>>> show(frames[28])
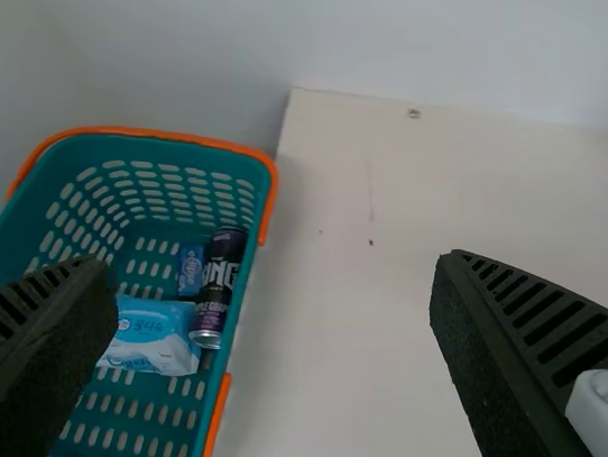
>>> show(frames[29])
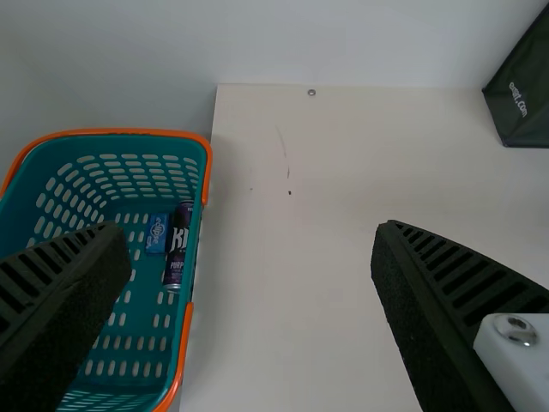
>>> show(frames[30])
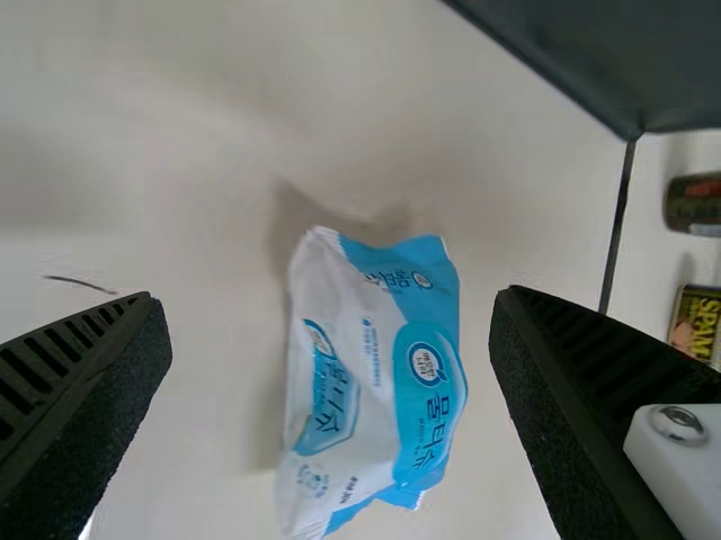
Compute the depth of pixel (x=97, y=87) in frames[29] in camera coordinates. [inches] Pixel (x=97, y=87) in frames[29] sits about 23.8 inches away.
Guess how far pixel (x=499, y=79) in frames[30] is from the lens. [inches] Estimated at 10.7 inches.
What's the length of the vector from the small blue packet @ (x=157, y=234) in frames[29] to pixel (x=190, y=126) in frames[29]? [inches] About 9.6 inches apart.
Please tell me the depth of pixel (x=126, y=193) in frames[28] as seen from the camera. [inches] About 23.1 inches.
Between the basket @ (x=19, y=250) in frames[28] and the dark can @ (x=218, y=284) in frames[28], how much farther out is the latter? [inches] By about 3.9 inches.
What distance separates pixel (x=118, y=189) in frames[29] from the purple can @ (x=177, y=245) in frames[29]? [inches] It comes to 6.4 inches.
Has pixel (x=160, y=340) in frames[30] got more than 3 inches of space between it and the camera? yep
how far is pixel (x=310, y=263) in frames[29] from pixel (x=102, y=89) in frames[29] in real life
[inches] Close to 19.4 inches.
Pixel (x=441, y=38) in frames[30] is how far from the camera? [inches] Roughly 9.5 inches from the viewpoint.
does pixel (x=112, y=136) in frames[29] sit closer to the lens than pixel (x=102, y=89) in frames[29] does yep
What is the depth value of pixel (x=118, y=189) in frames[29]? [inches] I'd say 23.9 inches.
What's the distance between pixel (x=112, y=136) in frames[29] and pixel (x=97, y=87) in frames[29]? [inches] Roughly 6.7 inches in a straight line.
